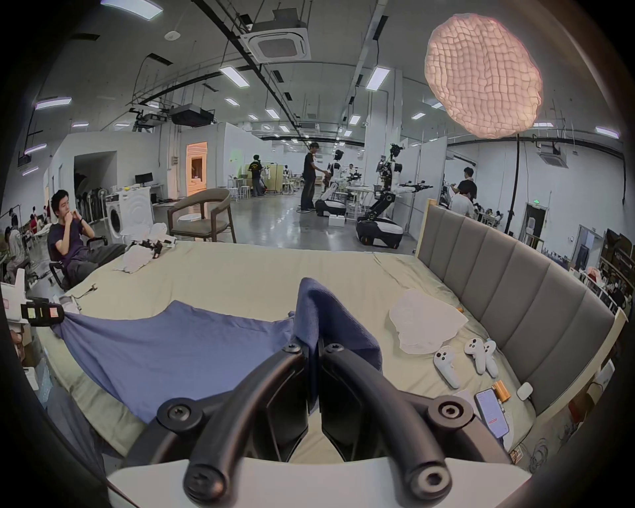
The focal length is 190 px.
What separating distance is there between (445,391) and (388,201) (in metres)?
2.61

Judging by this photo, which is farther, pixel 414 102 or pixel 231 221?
pixel 414 102

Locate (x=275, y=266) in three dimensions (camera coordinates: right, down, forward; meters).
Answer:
(-0.203, 0.057, 0.889)

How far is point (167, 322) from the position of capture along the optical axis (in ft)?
1.50

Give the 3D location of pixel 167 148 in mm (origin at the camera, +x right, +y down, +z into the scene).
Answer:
(-5733, -4069, 4891)

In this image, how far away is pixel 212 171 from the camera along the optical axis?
238.41 inches

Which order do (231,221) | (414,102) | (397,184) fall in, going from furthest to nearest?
(414,102)
(397,184)
(231,221)

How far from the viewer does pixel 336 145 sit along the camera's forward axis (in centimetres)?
682.1

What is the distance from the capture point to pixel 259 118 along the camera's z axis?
6355 mm

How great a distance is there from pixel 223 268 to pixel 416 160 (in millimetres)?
3606

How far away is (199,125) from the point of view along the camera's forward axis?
5227 mm

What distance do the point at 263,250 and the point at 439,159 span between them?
8.903ft

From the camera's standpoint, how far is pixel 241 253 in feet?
3.27

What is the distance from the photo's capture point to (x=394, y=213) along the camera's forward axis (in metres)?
4.12

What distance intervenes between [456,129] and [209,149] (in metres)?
10.14

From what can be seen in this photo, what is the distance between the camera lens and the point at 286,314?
0.59 m

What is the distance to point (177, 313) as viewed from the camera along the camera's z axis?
50.3 cm

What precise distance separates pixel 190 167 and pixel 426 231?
8.46 m

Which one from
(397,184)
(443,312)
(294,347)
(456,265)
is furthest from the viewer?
(397,184)

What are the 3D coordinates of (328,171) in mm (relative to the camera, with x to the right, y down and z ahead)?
(265, -2055, 4347)

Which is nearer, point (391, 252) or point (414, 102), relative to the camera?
point (391, 252)

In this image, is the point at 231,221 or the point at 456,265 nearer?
the point at 456,265

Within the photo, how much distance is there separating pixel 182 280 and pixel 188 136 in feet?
26.69
